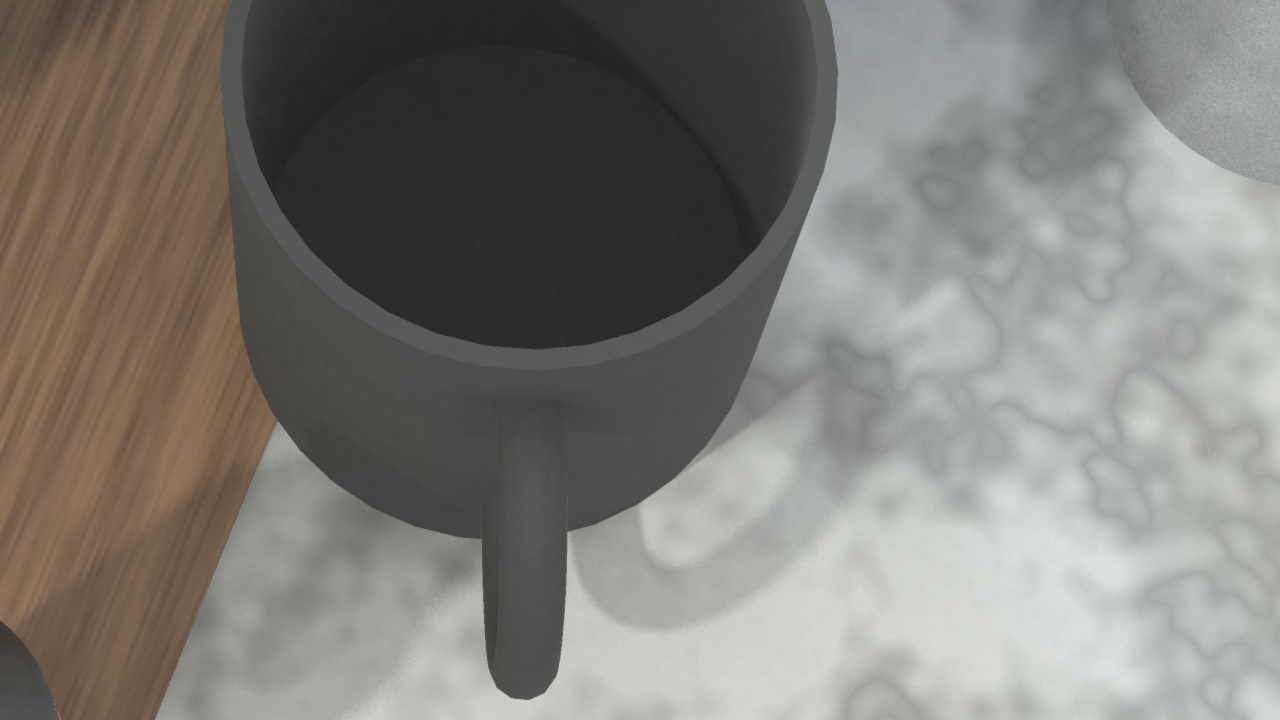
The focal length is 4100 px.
[INFO] point [632, 470] distance to camera: 65 cm
[INFO] the mug @ [516, 242] camera distance: 69 cm
[INFO] point [477, 414] camera distance: 60 cm
[INFO] point [675, 393] camera range: 61 cm
[INFO] point [278, 594] camera distance: 67 cm
[INFO] distance camera to point [574, 706]: 67 cm
[INFO] point-to-point distance point [632, 470]–the mug @ [516, 242]: 6 cm
